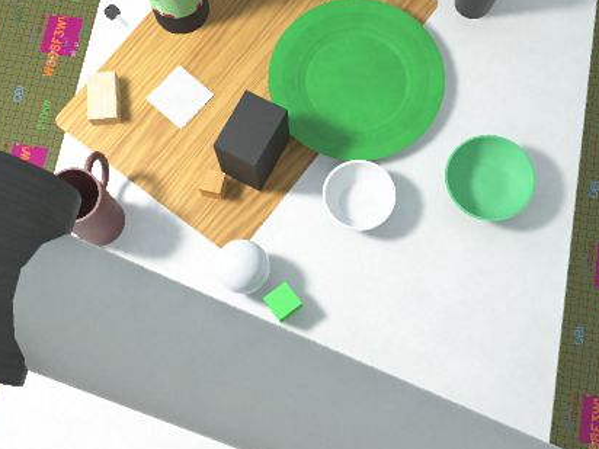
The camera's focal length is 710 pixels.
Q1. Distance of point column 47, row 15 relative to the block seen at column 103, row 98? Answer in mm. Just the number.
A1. 950

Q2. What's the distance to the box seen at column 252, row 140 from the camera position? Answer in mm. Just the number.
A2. 837

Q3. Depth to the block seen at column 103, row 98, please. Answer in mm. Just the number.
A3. 931

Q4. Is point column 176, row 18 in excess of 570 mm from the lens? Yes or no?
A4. yes

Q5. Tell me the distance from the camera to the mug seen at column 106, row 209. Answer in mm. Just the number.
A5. 832

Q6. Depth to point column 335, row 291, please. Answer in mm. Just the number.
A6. 882

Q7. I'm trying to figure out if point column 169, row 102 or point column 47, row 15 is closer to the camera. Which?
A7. point column 169, row 102

